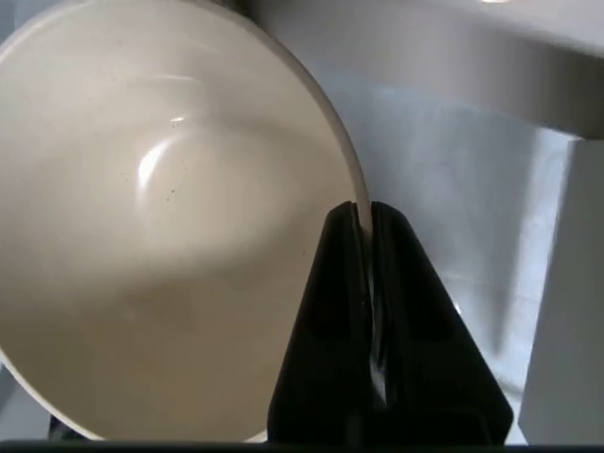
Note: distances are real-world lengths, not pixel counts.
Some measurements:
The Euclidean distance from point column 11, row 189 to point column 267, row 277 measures 10.1 cm.
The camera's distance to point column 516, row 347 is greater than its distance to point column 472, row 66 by 14.3 cm.
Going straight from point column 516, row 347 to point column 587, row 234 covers 29.9 cm.
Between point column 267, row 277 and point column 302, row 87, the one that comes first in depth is point column 302, row 87.
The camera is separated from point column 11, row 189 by 16.4 cm.
